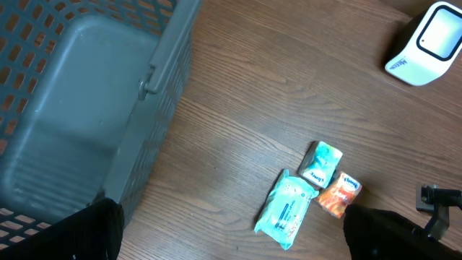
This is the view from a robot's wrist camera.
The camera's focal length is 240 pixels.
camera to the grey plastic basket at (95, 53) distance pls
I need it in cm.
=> 42.4
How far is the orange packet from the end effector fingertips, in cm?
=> 38.9
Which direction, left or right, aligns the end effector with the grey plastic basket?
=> left
